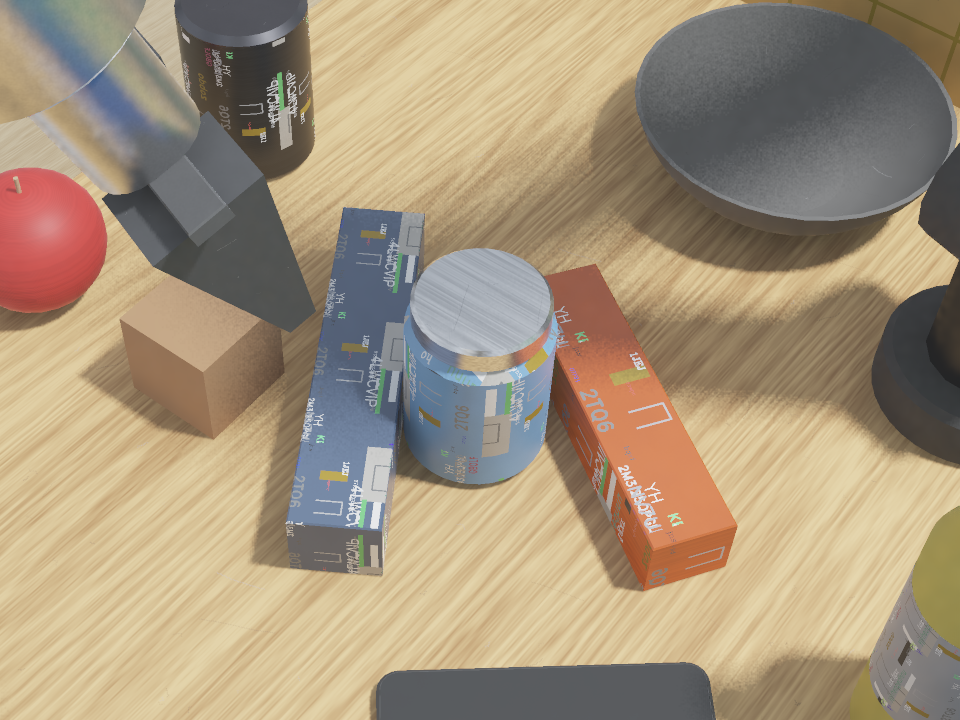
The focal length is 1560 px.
Along the camera's viewing axis, pixel (485, 370) is 73.0 cm out.
For pixel (533, 55) versus the box at pixel (356, 398), closer to the camera is the box at pixel (356, 398).
Along the viewing axis, pixel (18, 154) lies beyond pixel (358, 593) by 108.5 cm.
Looking through the camera, the block at pixel (200, 354) is about 77.9 cm away.
The jar at pixel (478, 365) is at a depth of 72.7 cm.
Weighing pixel (772, 78) against pixel (42, 280) for camera distance, the nearer is pixel (42, 280).
